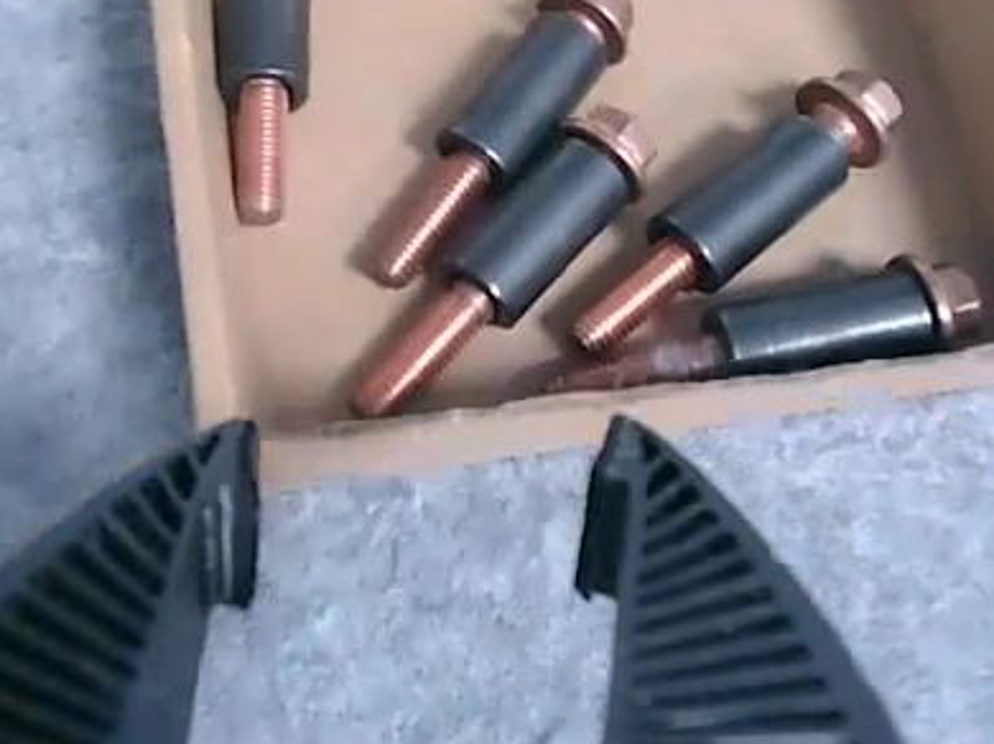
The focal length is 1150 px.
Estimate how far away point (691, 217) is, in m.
0.20
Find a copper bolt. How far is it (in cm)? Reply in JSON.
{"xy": [437, 332], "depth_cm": 19.9}
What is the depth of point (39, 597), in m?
0.10
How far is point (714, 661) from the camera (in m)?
0.09
